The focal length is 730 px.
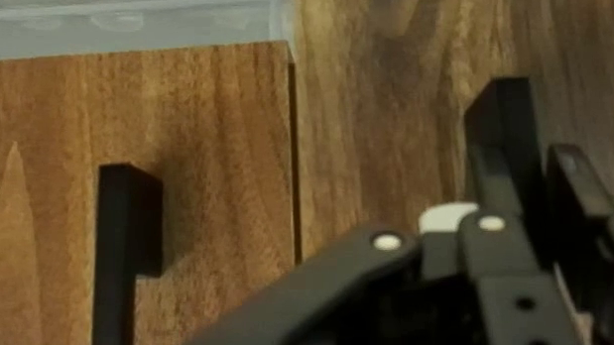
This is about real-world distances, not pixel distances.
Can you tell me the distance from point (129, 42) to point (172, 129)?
441mm

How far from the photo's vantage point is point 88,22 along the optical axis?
68.6 centimetres

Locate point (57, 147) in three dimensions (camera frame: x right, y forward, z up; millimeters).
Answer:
(-87, 267, 9)

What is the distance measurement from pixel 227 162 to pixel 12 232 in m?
0.077

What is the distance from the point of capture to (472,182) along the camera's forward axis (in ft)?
0.499

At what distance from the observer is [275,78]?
0.256 m

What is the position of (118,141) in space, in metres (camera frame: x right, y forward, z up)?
(-0.065, 0.263, 0.011)

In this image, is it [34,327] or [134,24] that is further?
[134,24]

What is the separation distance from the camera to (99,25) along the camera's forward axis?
68.3 centimetres

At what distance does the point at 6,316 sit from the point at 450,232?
0.179m

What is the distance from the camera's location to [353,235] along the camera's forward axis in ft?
0.410

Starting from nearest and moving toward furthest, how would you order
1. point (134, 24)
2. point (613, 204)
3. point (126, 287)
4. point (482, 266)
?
point (482, 266)
point (613, 204)
point (126, 287)
point (134, 24)

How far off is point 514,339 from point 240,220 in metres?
0.166

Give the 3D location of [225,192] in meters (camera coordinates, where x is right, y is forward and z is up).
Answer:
(-0.027, 0.251, -0.007)

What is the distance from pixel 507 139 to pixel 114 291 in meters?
0.123

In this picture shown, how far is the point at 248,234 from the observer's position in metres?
0.247

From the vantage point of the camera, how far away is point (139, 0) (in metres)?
0.682

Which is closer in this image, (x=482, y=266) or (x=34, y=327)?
(x=482, y=266)

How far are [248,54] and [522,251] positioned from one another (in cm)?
16.4

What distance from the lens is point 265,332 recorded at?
0.101m

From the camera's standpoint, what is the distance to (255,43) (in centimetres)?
26.0

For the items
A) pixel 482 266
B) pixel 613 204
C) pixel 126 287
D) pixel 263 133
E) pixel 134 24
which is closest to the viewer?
pixel 482 266

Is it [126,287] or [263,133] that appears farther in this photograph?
[263,133]
